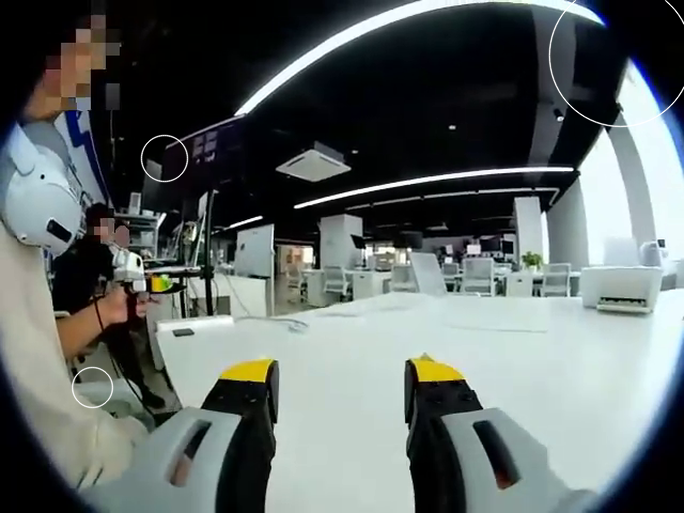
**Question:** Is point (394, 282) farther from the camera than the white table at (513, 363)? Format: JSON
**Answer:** {"answer": true}

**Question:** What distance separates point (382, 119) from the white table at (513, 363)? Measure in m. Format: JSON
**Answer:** {"answer_m": 3.06}

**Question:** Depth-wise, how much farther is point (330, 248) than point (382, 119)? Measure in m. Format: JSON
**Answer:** {"answer_m": 2.61}

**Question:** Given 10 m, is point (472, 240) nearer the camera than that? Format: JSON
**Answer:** {"answer": true}

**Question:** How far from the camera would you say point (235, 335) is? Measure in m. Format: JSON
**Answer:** {"answer_m": 0.46}

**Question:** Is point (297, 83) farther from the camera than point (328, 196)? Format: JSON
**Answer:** {"answer": false}

